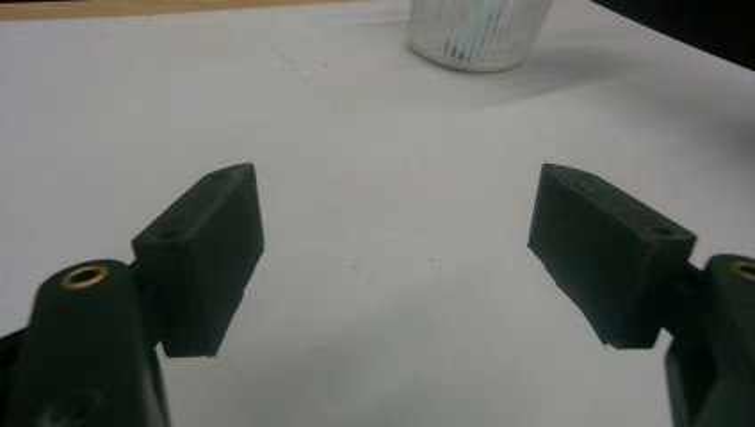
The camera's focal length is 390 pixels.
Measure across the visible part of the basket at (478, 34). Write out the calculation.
Real size ≈ 11.9 cm
Edge pixels: (408, 36), (536, 36)
Size in pixels = 536 − 408 = 128 px
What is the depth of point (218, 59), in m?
0.306
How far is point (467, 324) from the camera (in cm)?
17.3
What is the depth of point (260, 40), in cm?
34.3
